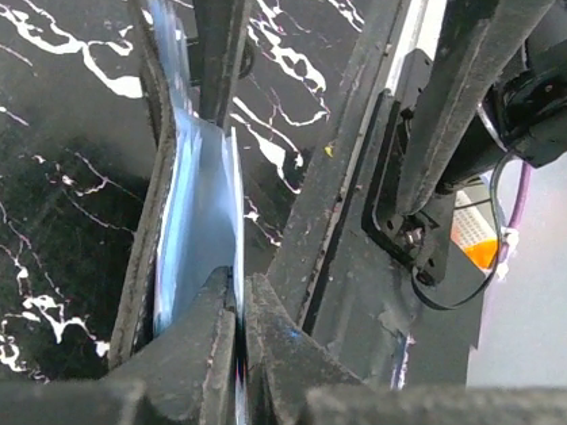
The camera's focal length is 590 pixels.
From the camera's viewpoint, the closer of the surface at <478, 333> and the surface at <182, 106> is the surface at <182, 106>.
From the lens, the surface at <269, 50> is about 35.8 cm away.
The surface at <200, 275> is at a depth of 12.6 cm.
The distance from the camera to the surface at <487, 125> is 36.0 cm.
Measured from the camera, the surface at <324, 53> is 39.8 cm away.
